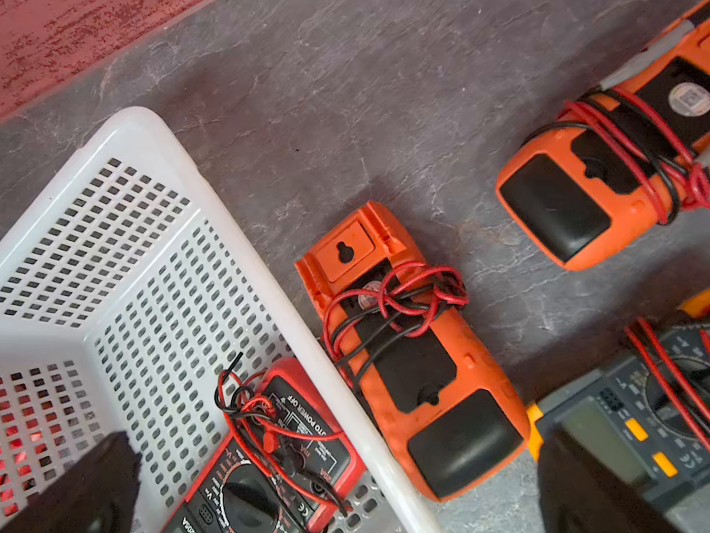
**Question:** Suppose the orange multimeter at x=442, y=402 stays put and the yellow multimeter at x=654, y=412 gets nudged toward it. Seen from the camera, does the yellow multimeter at x=654, y=412 slide left or right?
**Answer:** left

**Question:** If the yellow multimeter at x=654, y=412 is towed to the right on screen, is it being pulled toward the orange multimeter at x=442, y=402?
**Answer:** no

